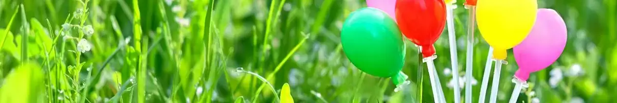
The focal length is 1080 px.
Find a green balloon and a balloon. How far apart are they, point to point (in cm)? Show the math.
Green balloon: pixel (373, 43), depth ≈ 45.5 cm
Balloon: pixel (541, 44), depth ≈ 47.2 cm
Gap across the image ≈ 7.4 cm
Depth gap = 47.2 - 45.5 = 1.7 cm
Total distance = √(gap across the image² + depth gap²) = √(7.4² + 1.7²) = 7.6 cm
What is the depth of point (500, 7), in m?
0.447
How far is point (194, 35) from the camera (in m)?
0.650
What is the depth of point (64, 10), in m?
0.707
